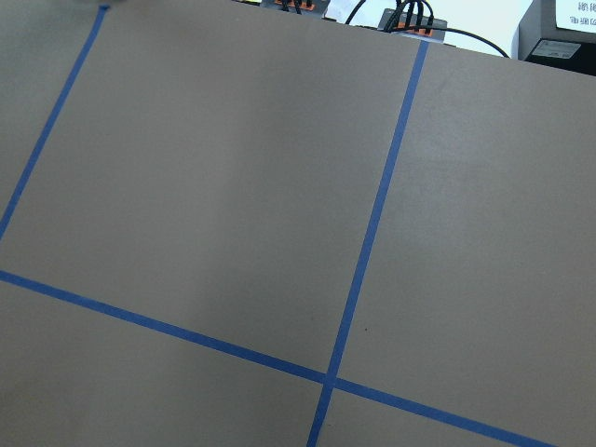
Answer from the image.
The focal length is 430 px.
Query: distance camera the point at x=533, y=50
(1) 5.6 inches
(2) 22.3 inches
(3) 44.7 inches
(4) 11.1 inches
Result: 2
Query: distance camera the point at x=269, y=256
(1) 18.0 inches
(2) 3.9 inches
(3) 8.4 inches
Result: 1
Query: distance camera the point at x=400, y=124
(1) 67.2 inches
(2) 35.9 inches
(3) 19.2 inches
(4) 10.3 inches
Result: 3
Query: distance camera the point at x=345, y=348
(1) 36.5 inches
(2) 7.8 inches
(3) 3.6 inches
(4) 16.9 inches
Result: 4
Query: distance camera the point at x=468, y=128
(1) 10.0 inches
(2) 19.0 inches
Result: 2
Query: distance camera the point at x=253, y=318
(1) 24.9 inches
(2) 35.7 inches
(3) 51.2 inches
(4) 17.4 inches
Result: 4
